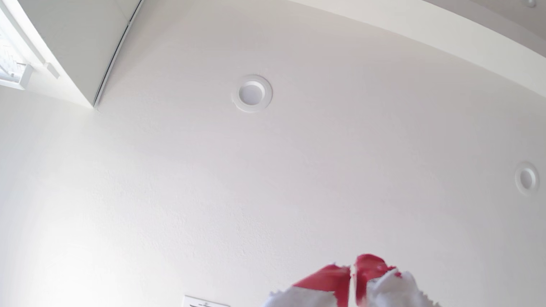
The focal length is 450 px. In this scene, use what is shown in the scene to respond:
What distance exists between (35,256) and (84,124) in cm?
32.7

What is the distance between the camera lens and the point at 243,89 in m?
0.946

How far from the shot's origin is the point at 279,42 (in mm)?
978

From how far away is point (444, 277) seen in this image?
33.81 inches

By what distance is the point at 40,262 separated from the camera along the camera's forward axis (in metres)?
0.836

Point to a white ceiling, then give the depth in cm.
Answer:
(289, 184), 89.7 cm

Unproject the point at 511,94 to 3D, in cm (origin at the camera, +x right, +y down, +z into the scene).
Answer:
(59.9, -16.1, 98.1)

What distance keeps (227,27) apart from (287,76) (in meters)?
0.188

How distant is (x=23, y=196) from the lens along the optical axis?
0.870 m

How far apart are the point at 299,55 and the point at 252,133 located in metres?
0.211

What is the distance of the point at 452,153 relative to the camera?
930 mm

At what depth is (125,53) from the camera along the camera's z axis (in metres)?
0.956

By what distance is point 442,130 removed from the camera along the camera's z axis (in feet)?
3.097

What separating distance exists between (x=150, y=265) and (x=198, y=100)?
362 millimetres

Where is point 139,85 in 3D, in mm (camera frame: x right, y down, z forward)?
(-301, -154, 938)
